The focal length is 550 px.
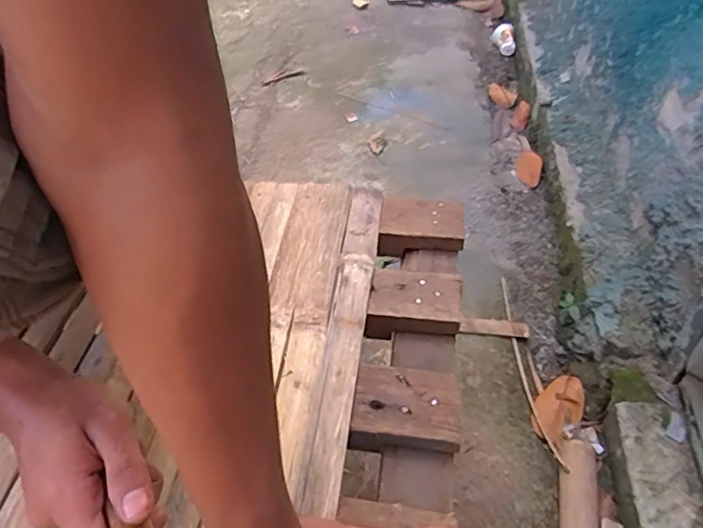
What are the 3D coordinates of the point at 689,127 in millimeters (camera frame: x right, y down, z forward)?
(496, -200, 831)

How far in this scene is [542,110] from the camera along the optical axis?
1.371 m

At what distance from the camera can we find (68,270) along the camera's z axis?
22.3 centimetres

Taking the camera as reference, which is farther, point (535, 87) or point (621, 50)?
point (535, 87)

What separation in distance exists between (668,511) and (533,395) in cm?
25.2

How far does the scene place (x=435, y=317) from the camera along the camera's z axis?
1.586 feet

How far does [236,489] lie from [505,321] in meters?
0.821

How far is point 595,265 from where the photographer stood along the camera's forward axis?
3.225ft

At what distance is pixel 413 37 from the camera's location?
186.8cm

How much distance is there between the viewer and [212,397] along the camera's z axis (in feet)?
0.761

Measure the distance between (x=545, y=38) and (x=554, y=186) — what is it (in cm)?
63.6

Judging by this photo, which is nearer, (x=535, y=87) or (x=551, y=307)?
(x=551, y=307)

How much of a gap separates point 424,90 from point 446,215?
1144 millimetres

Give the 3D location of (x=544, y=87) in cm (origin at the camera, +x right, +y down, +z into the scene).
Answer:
(47.7, -43.6, 138.8)

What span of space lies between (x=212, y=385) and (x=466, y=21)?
191.8 centimetres

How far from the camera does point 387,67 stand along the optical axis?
1.704 meters

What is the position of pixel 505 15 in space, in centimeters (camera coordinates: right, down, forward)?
(52.4, -84.3, 189.7)

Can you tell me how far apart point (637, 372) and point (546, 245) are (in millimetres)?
359

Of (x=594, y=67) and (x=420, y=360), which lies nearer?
(x=420, y=360)

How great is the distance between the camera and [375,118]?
1.481 meters

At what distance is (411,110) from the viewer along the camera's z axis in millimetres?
1518

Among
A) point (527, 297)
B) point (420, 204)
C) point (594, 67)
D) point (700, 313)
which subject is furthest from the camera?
point (594, 67)

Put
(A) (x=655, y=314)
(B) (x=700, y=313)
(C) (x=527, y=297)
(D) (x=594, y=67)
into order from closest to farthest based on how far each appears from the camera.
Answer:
(B) (x=700, y=313) → (A) (x=655, y=314) → (C) (x=527, y=297) → (D) (x=594, y=67)
